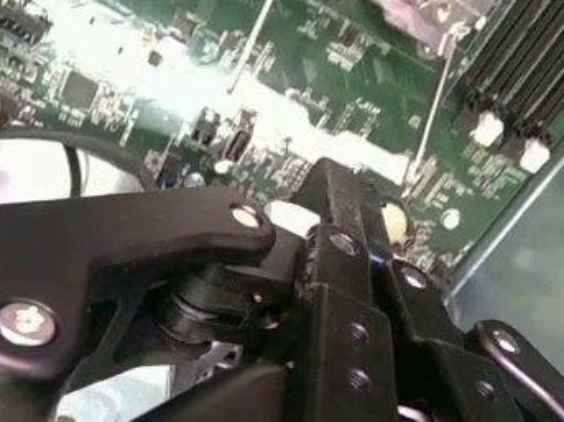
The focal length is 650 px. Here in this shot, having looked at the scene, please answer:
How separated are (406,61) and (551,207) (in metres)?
0.075

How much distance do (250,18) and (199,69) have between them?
0.084 feet

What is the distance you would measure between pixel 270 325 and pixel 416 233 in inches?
6.26

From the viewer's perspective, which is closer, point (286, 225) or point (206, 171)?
point (286, 225)

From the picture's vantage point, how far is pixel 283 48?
229mm

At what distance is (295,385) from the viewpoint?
3.21 inches

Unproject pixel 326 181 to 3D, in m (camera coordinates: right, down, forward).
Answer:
(0.010, -0.007, 0.153)

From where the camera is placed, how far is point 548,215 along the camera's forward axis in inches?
9.22

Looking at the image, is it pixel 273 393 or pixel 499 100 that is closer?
pixel 273 393

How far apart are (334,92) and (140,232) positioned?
153 millimetres

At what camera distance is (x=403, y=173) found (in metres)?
0.250

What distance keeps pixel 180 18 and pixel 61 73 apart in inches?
1.88

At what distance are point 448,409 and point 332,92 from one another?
6.42 inches

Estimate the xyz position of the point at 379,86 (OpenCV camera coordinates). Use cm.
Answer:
(3.5, -4.5, 23.5)

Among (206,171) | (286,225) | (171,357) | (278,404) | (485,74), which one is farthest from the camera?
(206,171)

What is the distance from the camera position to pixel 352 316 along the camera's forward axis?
96mm

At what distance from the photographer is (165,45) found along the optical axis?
0.229m

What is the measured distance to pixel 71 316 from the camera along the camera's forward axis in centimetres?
7.4

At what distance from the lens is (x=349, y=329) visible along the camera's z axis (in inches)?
3.63

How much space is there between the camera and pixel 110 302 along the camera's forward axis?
3.77 inches

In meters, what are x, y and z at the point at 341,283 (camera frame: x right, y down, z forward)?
(0.010, 0.012, 0.109)

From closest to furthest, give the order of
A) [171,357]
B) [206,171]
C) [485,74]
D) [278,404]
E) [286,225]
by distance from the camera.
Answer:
[278,404]
[171,357]
[286,225]
[485,74]
[206,171]
